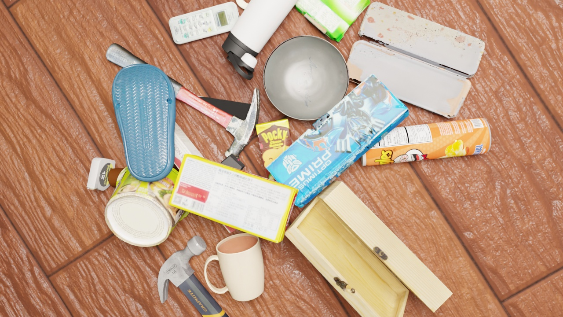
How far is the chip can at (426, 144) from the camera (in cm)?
70.8
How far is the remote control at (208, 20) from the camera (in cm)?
76.1
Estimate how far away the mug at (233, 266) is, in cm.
74.8
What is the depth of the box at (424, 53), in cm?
71.5
